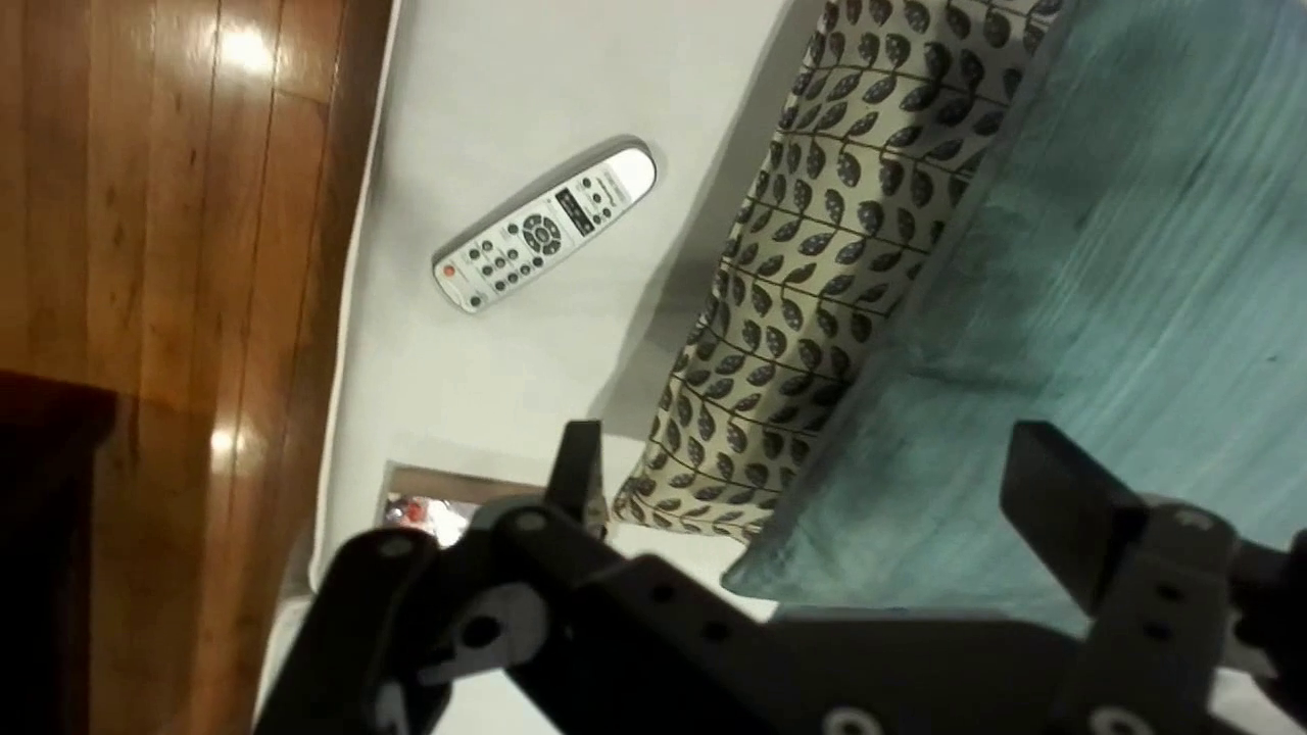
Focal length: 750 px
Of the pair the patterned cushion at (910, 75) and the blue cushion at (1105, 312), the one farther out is the patterned cushion.
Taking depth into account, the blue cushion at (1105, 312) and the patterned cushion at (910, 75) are 6.8 inches apart.
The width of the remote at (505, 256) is 1.8 inches.
